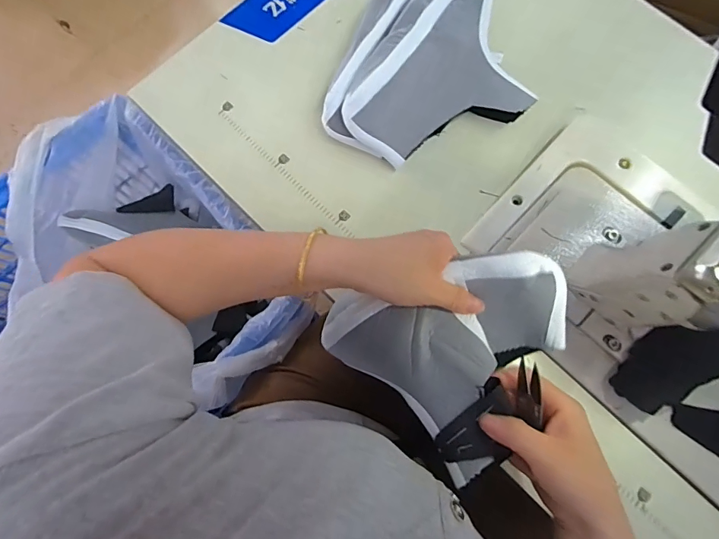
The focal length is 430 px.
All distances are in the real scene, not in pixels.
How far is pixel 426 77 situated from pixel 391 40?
0.058 meters

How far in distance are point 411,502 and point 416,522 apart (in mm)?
13

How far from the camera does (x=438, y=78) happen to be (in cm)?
48.3

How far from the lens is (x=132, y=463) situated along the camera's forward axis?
193mm

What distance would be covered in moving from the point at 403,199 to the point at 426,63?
15.5 cm

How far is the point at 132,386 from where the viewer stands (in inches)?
8.80

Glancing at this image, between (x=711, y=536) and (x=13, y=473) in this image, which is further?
(x=711, y=536)

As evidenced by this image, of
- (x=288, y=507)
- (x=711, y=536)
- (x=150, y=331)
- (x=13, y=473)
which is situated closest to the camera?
(x=13, y=473)

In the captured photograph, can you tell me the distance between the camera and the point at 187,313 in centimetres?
34.7

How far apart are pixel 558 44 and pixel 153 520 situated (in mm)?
638

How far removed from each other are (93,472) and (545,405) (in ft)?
0.978

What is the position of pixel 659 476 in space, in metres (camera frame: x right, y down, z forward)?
(0.285, 0.197, 0.405)

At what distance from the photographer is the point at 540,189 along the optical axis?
46.0cm

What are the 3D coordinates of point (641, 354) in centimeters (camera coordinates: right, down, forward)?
(26.7, 8.1, 40.4)

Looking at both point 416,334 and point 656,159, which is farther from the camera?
point 656,159

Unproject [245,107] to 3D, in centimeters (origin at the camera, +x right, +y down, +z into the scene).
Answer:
(-13.8, -19.5, 51.4)

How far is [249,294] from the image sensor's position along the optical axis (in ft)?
1.166

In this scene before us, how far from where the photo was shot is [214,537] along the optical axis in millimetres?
195

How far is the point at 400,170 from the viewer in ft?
1.593

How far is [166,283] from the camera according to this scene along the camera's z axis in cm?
33.5

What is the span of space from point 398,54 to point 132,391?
42.8 cm

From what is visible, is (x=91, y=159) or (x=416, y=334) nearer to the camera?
(x=416, y=334)

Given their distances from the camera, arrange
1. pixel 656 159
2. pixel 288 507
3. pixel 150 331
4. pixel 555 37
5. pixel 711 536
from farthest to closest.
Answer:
pixel 555 37 → pixel 656 159 → pixel 711 536 → pixel 150 331 → pixel 288 507
